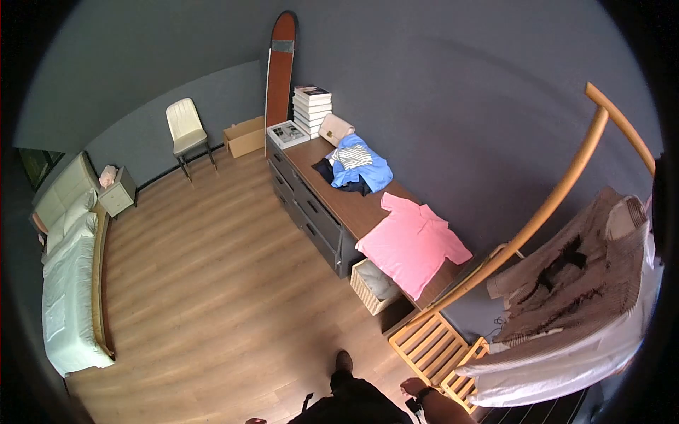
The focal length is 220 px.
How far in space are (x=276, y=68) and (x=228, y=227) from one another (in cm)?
139.5

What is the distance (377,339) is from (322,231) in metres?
0.77

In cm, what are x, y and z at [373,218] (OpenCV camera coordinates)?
(15.8, 4.7, 96.7)

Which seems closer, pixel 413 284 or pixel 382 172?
pixel 413 284

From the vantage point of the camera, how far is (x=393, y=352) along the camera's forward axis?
1104 millimetres

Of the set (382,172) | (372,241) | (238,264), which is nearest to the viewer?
(372,241)

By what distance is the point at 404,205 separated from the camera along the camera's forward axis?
3.314 feet

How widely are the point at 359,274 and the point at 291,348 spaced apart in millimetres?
649

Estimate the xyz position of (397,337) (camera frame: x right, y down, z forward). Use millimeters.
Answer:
(375, 819, 1154)

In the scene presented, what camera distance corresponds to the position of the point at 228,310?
1.23m

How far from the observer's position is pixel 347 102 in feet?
3.88

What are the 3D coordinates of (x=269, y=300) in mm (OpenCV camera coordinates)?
(-465, 620, 1316)

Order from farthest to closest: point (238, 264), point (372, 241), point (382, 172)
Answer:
1. point (238, 264)
2. point (382, 172)
3. point (372, 241)

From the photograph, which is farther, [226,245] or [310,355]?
[226,245]

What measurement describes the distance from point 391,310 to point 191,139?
237.1 cm

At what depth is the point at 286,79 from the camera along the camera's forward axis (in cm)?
136.6

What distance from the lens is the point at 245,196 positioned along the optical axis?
192.8cm

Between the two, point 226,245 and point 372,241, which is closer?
point 372,241

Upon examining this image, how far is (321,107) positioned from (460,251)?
1.14 metres

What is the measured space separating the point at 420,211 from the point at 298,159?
0.75 metres

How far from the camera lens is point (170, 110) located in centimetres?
163.0

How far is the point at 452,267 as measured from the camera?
0.79m

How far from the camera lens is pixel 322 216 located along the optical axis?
3.692 ft
